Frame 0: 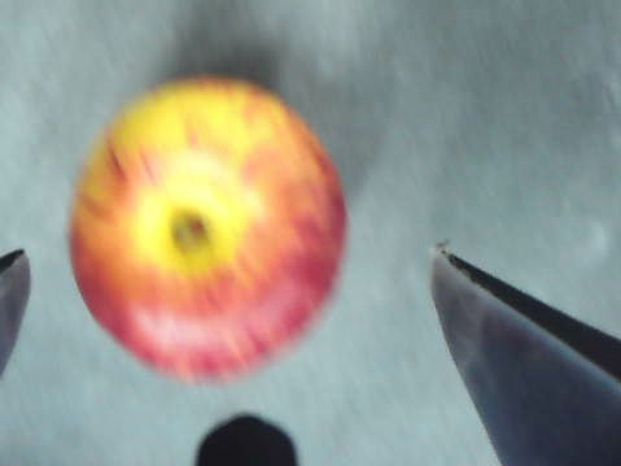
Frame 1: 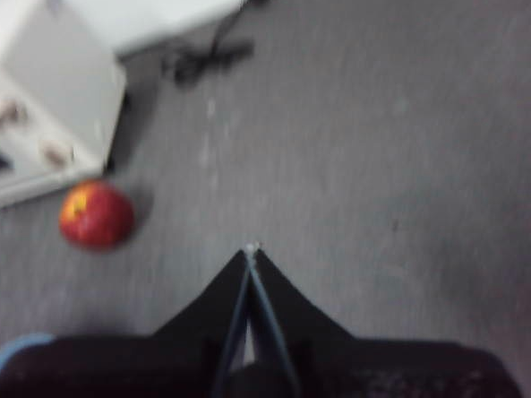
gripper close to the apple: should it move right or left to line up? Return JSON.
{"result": "left"}
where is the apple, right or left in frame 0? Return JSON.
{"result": "left"}
